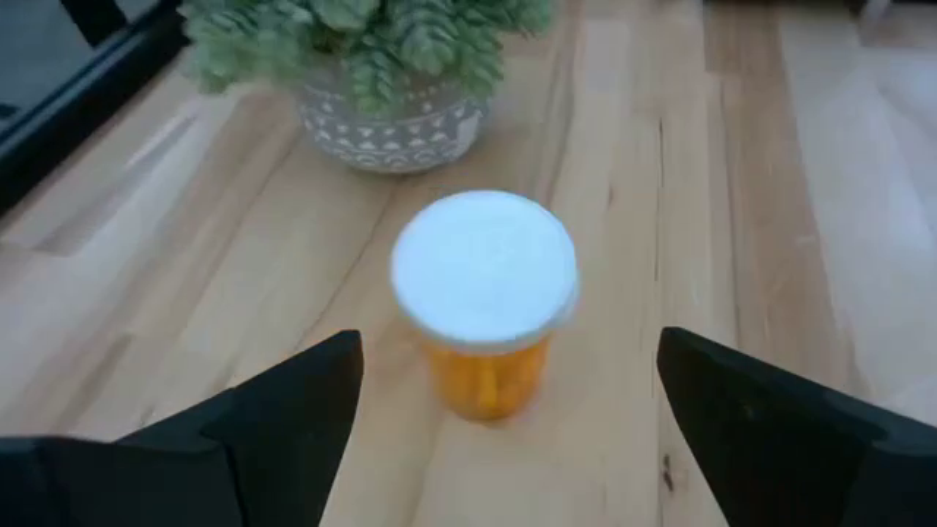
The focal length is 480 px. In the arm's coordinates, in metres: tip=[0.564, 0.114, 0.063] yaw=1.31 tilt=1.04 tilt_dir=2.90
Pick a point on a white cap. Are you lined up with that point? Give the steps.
White cap: at (485, 299)
Going straight down, the gripper lands at: (516, 350)
Offset right in the image ≈ -0.006 m
Offset up in the image ≈ 0.009 m
Image right, in the arm's axes = (cos(yaw), sin(yaw)) = (cos(1.31), sin(1.31)) = (0.258, 0.966)
Image up, in the arm's axes = (-sin(yaw), cos(yaw)) = (-0.966, 0.258)
Move = offset right × image right + offset up × image up = -0.006 × (0.258, 0.966) + 0.009 × (-0.966, 0.258) = (-0.010, -0.003) m
Target = tip + move = (0.564, 0.114) + (-0.010, -0.003) = (0.554, 0.111) m
Distance to move = √((-0.010)² + (-0.003)²) = 0.010 m
Lined up (within 0.02 m)? 0.010 < 0.02, so yes
